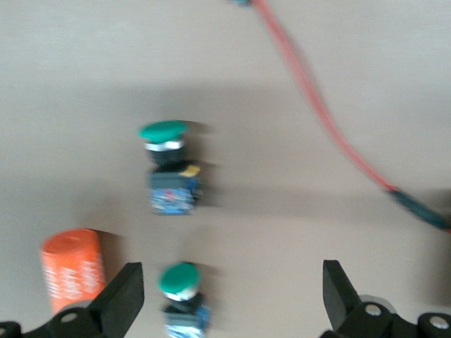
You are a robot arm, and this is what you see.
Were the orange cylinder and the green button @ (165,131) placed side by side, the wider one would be the orange cylinder.
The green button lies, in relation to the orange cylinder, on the right side of it in the image.
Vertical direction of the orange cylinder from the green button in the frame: down
